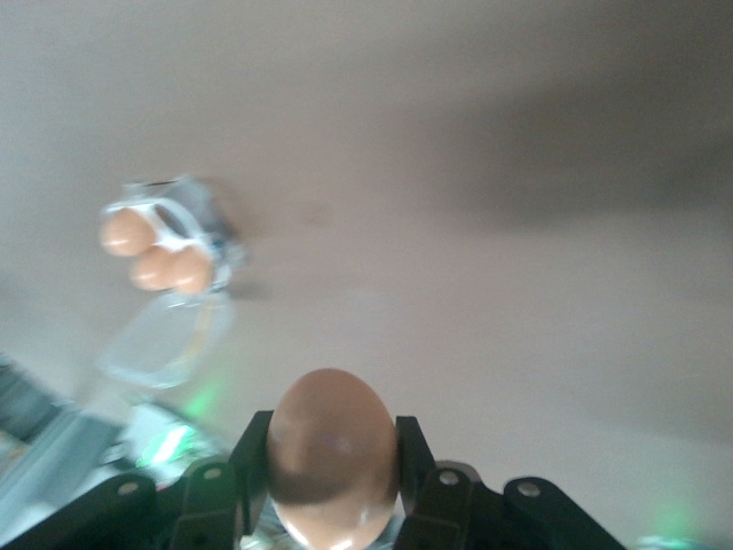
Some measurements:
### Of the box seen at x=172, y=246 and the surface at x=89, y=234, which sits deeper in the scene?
surface at x=89, y=234

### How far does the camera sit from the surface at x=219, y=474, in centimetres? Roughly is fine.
12

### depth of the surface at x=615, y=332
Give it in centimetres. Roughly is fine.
31

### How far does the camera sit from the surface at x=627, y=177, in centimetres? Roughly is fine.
23

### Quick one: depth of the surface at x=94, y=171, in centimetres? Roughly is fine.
42

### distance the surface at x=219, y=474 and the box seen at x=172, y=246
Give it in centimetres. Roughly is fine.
32

